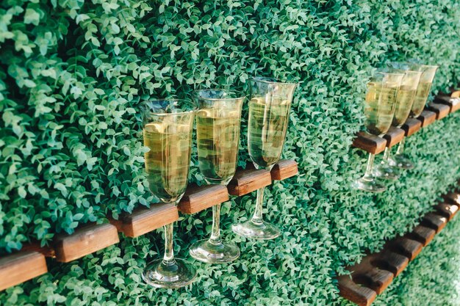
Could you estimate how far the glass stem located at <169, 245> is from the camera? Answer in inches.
Depth: 28.6 in.
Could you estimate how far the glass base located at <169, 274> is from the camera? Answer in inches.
Depth: 28.2 in.
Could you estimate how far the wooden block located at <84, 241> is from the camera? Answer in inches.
Depth: 24.0 in.
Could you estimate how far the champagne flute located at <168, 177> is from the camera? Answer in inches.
Depth: 26.2 in.
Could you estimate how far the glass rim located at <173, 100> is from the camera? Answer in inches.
Depth: 26.7 in.
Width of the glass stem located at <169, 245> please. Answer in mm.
Best guess: 8 mm.
